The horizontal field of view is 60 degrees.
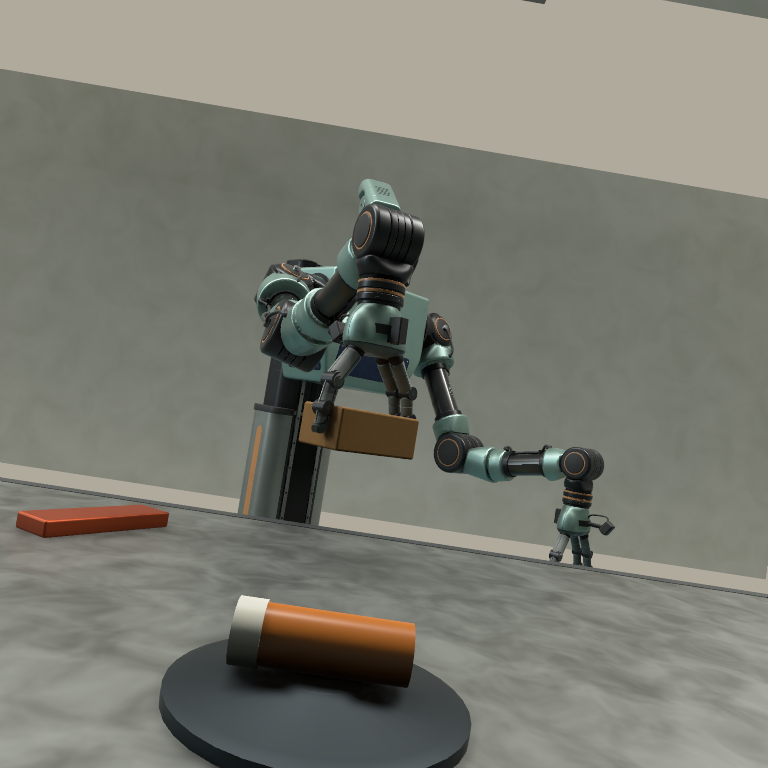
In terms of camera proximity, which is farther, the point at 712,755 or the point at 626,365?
the point at 626,365

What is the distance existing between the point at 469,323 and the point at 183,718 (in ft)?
19.874

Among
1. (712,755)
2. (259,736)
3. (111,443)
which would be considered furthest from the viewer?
(111,443)

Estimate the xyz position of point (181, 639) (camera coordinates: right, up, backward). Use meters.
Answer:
(-0.139, -0.176, -0.459)

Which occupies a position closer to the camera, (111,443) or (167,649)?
(167,649)

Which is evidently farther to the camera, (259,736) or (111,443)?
(111,443)

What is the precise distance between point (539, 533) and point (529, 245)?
271.3cm

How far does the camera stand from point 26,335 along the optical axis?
6.131m

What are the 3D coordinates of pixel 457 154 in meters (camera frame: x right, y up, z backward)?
(0.698, 2.180, -6.334)

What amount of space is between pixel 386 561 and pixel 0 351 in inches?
251.93

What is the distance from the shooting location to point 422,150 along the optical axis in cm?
632.3

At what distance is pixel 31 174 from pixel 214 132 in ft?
5.683

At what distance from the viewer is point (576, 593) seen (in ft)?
2.588

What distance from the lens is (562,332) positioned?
6306mm

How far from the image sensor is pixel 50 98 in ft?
20.404

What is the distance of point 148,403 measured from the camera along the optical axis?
20.167 ft

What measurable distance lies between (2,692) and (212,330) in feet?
19.823

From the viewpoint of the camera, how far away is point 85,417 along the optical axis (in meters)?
6.122

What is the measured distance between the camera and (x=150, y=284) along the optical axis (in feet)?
20.301

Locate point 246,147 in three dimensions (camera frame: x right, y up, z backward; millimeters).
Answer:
(-1292, 2223, -6266)

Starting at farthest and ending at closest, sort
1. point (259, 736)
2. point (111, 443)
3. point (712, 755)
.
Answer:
point (111, 443), point (712, 755), point (259, 736)

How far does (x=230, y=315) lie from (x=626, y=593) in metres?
5.714

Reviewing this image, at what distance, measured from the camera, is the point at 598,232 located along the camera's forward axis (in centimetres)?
635.3
